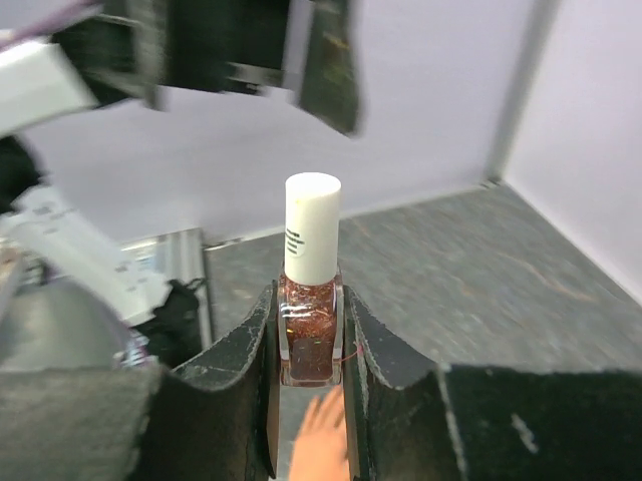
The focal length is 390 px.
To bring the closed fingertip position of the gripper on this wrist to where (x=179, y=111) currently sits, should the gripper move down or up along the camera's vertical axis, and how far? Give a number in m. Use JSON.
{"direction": "up", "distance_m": 0.244}

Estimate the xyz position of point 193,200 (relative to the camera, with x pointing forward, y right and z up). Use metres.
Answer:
(0.797, -0.257, 0.082)

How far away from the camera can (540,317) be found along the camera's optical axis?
649mm

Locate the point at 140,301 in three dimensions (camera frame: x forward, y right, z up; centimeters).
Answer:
(47.9, -21.9, -7.4)

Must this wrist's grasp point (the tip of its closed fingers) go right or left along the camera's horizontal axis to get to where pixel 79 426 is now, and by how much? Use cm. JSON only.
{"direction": "left", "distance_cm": 1.7}

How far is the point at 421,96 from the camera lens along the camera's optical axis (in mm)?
792

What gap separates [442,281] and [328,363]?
637 mm

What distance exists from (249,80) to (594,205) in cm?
77.2

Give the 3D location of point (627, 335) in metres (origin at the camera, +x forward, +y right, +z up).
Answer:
(0.618, 0.491, -0.150)

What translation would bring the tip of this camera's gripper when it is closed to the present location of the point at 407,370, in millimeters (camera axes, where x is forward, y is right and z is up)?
(-71, 20, -5)

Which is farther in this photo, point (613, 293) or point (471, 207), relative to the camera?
point (471, 207)

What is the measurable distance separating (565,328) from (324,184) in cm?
67.7

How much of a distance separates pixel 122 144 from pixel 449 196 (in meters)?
0.68

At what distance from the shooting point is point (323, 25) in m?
0.16

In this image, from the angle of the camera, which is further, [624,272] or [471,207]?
[471,207]

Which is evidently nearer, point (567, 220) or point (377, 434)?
point (377, 434)

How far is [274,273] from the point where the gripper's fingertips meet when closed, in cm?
60.3

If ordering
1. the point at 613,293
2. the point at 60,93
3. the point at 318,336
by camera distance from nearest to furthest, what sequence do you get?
the point at 318,336, the point at 60,93, the point at 613,293

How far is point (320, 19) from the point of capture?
0.521 feet

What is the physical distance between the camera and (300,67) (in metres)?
0.17

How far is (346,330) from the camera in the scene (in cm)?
11.5

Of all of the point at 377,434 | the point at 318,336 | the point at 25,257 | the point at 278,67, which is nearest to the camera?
the point at 377,434

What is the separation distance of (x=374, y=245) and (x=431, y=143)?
11.07 inches

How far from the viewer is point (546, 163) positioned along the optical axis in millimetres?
827

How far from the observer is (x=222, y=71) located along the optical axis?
7.74 inches

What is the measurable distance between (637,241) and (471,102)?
1.333 ft

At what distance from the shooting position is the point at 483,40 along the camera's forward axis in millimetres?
748
